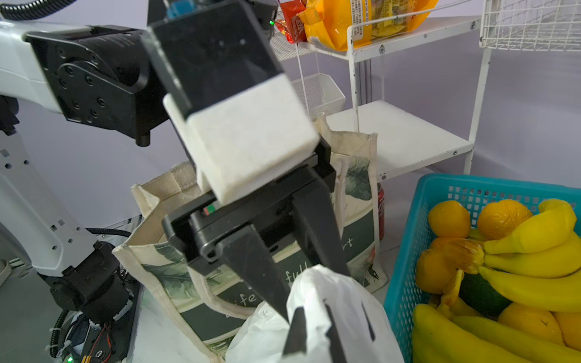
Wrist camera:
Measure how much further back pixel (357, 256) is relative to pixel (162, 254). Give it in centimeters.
12.4

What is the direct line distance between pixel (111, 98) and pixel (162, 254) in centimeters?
13.3

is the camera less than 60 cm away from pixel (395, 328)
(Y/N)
Y

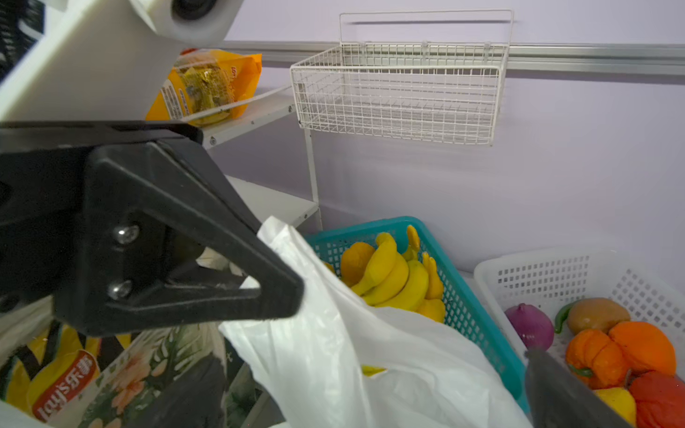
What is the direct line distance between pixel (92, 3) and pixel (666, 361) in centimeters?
59.8

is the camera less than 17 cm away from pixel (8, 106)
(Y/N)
Y

